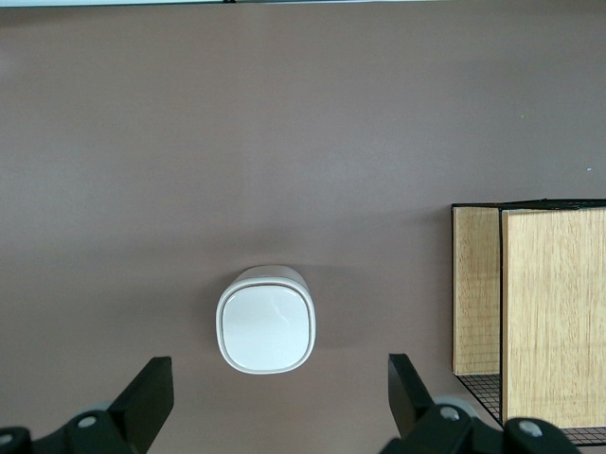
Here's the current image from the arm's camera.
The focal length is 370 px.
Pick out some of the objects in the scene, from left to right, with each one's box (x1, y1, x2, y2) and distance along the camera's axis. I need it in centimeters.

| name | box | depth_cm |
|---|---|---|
| white plastic container | [216, 266, 315, 375] | 48.7 |
| wooden box | [452, 200, 606, 428] | 46.1 |

